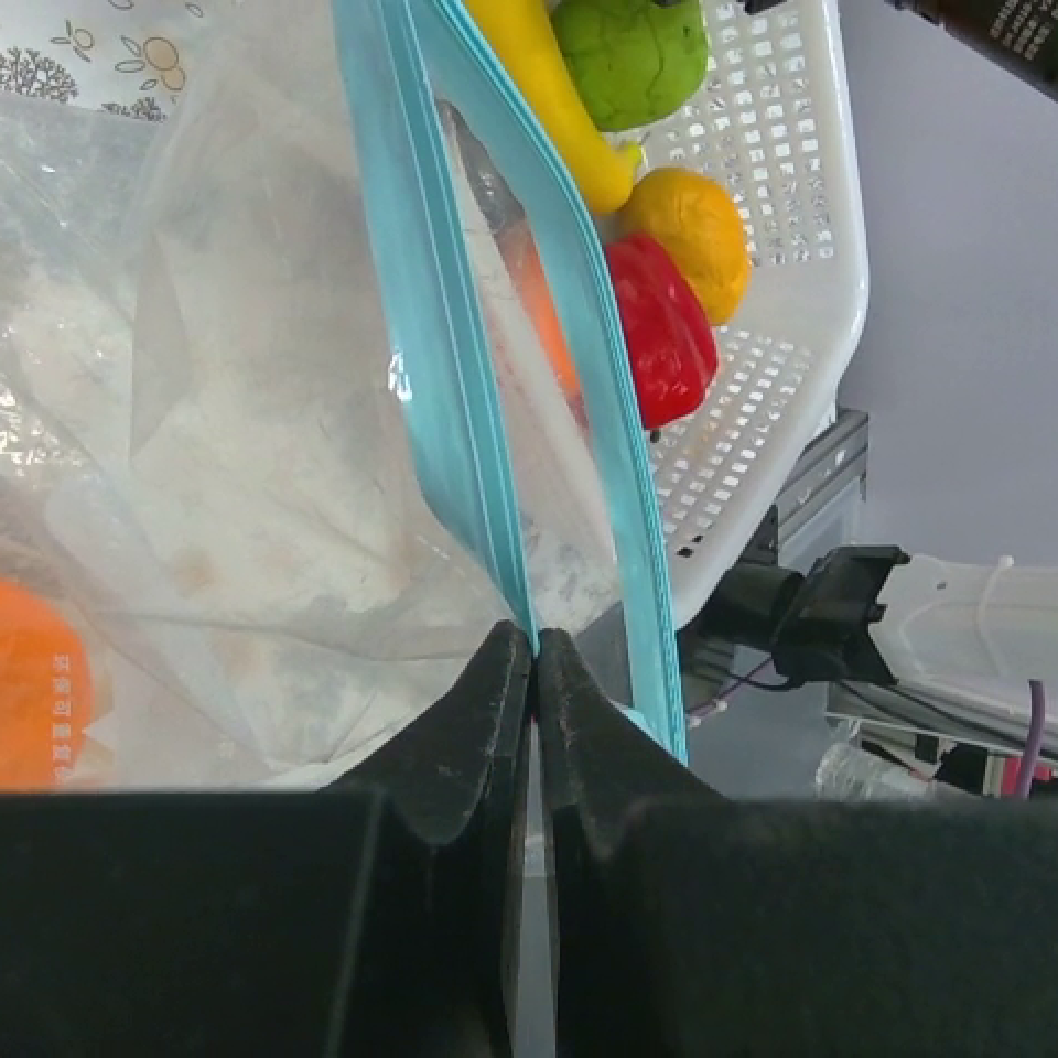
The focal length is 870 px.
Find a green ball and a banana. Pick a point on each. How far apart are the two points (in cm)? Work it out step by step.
Green ball: pixel (633, 54), depth: about 37.0 cm
Banana: pixel (549, 82), depth: about 35.9 cm
Difference in the image plane: about 4.0 cm
Depth difference = 37.0 - 35.9 = 1.1 cm
Straight-line distance = sqrt(difference in the image plane^2 + depth difference^2) = sqrt(4.0^2 + 1.1^2) = 4.1 cm
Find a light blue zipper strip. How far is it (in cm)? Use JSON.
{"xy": [441, 369], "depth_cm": 13.9}
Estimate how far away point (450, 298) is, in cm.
13.9
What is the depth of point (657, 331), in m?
0.414
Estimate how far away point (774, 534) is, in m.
0.704
